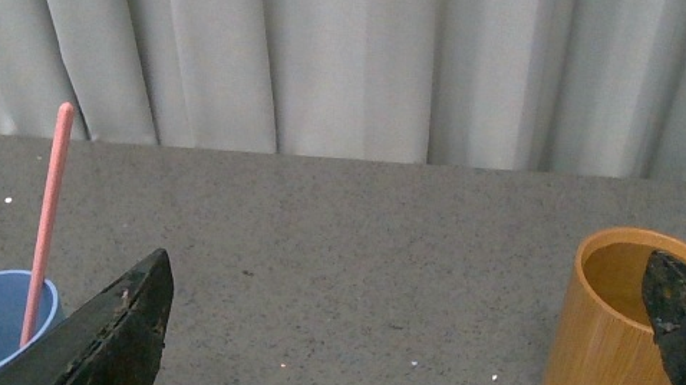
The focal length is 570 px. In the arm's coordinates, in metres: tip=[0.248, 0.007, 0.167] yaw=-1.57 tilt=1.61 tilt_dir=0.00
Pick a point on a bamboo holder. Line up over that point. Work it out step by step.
Bamboo holder: at (620, 352)
Where the gripper would land: below the picture
Offset right in the picture: about 0.126 m
Offset up in the picture: about 0.128 m
Picture right, in the arm's axes = (cos(yaw), sin(yaw)) = (cos(-1.57), sin(-1.57)) = (0.001, -1.000)
Picture up, in the arm's axes = (-sin(yaw), cos(yaw)) = (1.000, 0.001)
Move = offset right * picture right + offset up * picture up = 0.126 * (0.001, -1.000) + 0.128 * (1.000, 0.001) = (0.128, -0.126) m
New position = tip + move = (0.248, 0.007) + (0.128, -0.126) = (0.376, -0.119) m
Distance to move = sqrt(0.128^2 + (-0.126)^2) = 0.180 m
Lined up to begin with (within 0.02 m)? 0.180 >= 0.02, so no
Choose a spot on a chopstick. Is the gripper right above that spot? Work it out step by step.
Chopstick: at (45, 217)
Where the gripper would land: below the picture
Offset right in the picture: about -0.190 m
Offset up in the picture: about 0.193 m
Picture right, in the arm's axes = (cos(yaw), sin(yaw)) = (cos(-1.57), sin(-1.57)) = (0.001, -1.000)
Picture up, in the arm's axes = (-sin(yaw), cos(yaw)) = (1.000, 0.001)
Move = offset right * picture right + offset up * picture up = -0.190 * (0.001, -1.000) + 0.193 * (1.000, 0.001) = (0.193, 0.190) m
New position = tip + move = (0.248, 0.007) + (0.193, 0.190) = (0.441, 0.197) m
Distance to move = sqrt(0.193^2 + 0.190^2) = 0.271 m
Lined up (within 0.02 m)? 0.271 >= 0.02, so no
